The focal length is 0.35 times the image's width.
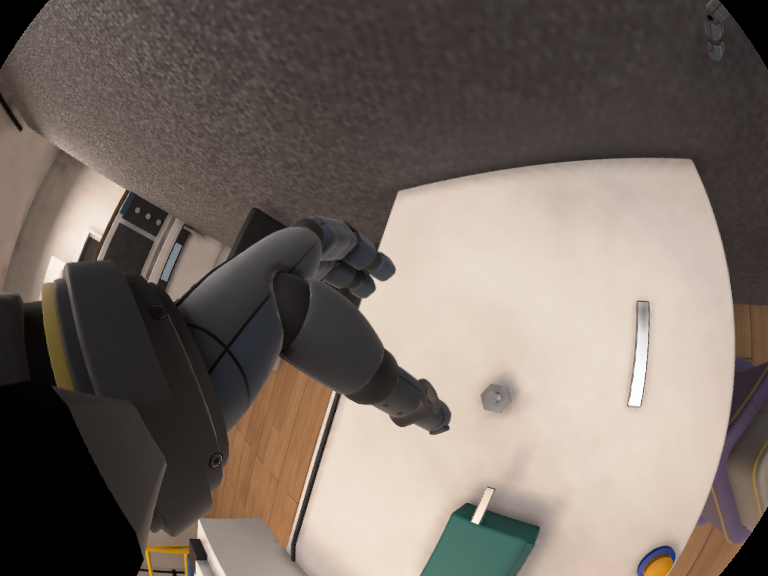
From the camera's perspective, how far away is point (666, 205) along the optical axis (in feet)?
0.710

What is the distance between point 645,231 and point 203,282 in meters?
0.455

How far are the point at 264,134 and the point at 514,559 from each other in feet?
2.837

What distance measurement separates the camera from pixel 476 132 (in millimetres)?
382

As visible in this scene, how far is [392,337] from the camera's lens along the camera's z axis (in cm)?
45.8

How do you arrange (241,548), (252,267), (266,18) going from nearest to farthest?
1. (252,267)
2. (266,18)
3. (241,548)

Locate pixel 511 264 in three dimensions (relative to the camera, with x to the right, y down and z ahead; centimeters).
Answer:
(19.1, -3.5, 36.8)

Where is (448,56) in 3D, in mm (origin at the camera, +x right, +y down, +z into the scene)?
(89, -320, 263)

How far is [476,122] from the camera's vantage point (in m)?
0.362

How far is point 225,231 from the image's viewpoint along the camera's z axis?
1.346m

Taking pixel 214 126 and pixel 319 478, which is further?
pixel 214 126

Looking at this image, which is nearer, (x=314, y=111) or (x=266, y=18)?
(x=266, y=18)

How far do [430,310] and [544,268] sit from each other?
0.193m

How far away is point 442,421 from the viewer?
109mm

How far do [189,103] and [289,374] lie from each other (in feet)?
6.078

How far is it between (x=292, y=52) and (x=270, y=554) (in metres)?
0.996

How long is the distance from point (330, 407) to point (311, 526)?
0.279 m

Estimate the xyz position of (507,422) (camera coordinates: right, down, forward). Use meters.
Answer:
(0.157, 0.171, 0.283)

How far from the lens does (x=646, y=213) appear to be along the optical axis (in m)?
0.240

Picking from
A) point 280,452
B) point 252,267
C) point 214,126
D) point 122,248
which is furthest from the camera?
point 280,452

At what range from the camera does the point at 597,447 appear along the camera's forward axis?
7.73 inches

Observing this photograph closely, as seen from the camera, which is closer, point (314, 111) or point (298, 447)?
point (314, 111)

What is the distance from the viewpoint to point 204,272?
1556 millimetres
